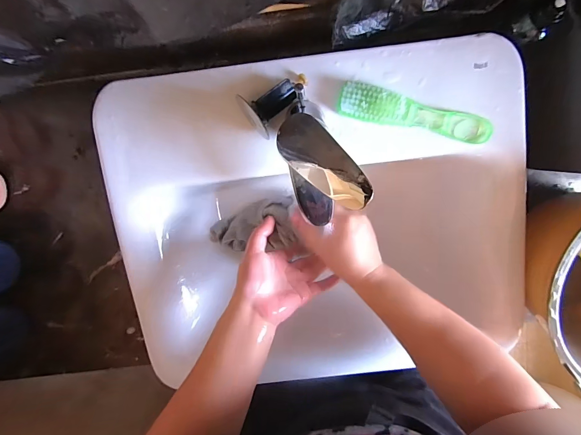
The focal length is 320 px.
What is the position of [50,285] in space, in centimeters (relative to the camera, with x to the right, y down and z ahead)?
(-39.9, 11.5, 57.8)

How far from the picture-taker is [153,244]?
0.47 metres

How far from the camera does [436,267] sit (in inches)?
18.56

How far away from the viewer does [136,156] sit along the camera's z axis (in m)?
0.43

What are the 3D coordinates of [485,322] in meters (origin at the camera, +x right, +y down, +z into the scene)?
(0.290, 0.156, 0.460)

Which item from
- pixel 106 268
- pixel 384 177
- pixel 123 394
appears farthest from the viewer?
pixel 123 394

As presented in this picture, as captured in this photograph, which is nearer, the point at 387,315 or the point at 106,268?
the point at 387,315

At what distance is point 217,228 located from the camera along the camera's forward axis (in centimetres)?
51.8

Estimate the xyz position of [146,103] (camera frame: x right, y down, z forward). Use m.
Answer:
(-0.176, -0.142, 0.418)

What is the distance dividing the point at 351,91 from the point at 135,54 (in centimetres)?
29.0

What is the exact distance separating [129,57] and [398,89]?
358 mm

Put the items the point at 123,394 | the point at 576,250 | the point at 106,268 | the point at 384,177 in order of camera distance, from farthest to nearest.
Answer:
the point at 123,394 → the point at 106,268 → the point at 384,177 → the point at 576,250

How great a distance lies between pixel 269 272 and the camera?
405 mm

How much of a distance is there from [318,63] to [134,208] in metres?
0.30

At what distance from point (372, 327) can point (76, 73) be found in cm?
57.0

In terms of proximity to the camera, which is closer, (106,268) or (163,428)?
(163,428)

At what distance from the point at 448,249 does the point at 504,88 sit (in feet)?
0.74

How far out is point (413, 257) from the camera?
18.54 inches

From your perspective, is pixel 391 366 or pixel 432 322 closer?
pixel 432 322

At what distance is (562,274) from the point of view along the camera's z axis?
0.34m

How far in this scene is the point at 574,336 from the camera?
493 millimetres

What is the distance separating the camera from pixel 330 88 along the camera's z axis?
39.3 cm

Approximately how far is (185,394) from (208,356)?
0.148 ft
